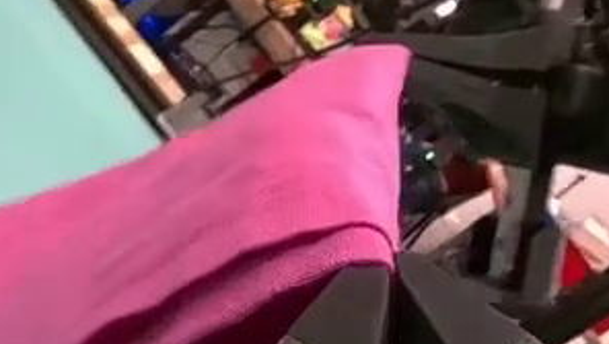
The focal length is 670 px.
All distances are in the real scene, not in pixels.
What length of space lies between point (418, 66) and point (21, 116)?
0.352 meters

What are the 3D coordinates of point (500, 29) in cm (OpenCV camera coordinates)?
(9.0, -6.5, 30.1)

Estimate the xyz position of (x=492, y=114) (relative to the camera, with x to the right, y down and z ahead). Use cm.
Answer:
(8.2, -2.5, 28.8)

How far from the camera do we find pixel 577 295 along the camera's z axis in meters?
0.639

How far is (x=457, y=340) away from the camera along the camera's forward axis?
73 mm

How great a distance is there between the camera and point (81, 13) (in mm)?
729

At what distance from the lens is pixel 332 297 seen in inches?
3.42

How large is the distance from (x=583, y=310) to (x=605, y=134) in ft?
1.322

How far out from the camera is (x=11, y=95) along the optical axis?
0.524m

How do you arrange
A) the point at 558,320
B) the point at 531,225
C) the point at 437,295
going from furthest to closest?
1. the point at 558,320
2. the point at 531,225
3. the point at 437,295

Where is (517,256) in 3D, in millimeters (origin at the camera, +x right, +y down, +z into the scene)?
(94, 37, 291)

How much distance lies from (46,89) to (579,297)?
20.79 inches

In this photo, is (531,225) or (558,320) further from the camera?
(558,320)

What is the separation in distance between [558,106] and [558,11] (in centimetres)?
4.3

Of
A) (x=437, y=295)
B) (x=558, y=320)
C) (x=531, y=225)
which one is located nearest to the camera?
(x=437, y=295)

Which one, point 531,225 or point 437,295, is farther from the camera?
point 531,225

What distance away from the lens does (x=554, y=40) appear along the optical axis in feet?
0.941

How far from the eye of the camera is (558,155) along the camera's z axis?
0.294m

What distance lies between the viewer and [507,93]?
289mm

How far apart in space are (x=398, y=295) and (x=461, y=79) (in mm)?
213

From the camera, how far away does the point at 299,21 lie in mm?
2043

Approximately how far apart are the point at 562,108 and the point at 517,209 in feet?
0.161
